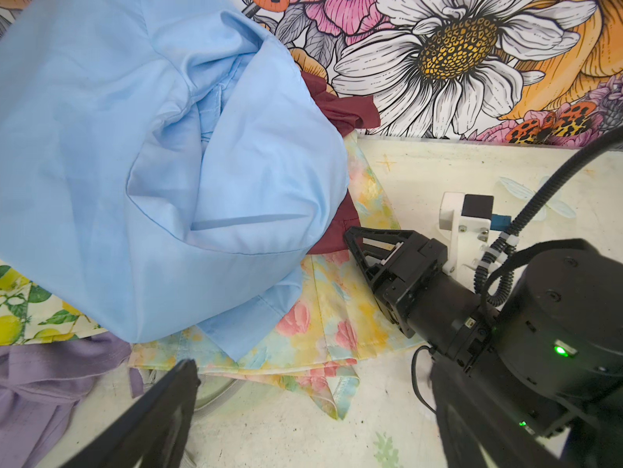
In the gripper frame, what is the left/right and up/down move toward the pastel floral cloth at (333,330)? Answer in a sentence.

The gripper should go 0.8in to the right and 4.6in down.

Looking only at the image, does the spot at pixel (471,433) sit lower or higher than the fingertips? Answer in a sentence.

In the image, the spot at pixel (471,433) appears lower than the fingertips.

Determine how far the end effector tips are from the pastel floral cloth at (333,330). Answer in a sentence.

Distance is 6.8in.

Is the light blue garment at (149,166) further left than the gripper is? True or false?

true

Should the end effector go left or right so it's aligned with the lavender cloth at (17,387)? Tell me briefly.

My answer: left.

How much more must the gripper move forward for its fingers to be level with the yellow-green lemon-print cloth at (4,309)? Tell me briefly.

3.5in in the pointing direction.

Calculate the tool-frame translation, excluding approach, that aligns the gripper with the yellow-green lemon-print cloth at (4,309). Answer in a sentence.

Go 9.1in to the left and 2.1in down.

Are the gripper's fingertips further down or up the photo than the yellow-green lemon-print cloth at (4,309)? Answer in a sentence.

In the photo, the gripper's fingertips appear further down.

